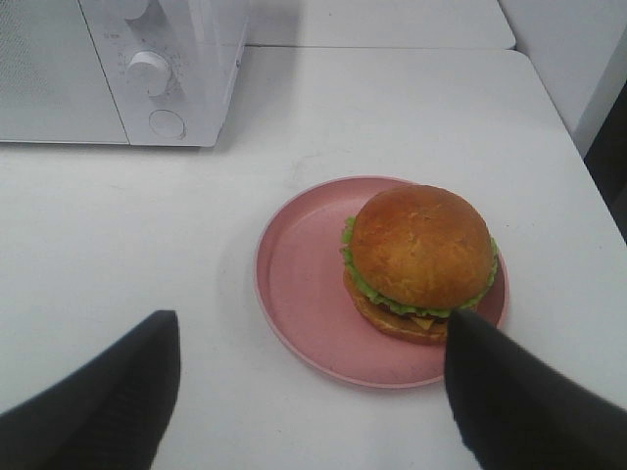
* **side shift to align with the burger at pixel column 421, row 258:** right 76 millimetres
* **jaw tips to the burger at pixel column 421, row 258 forward along the gripper's pointing direction:** 192 millimetres
* **claw tip to the pink plate at pixel column 305, row 284 distance:** 302 millimetres
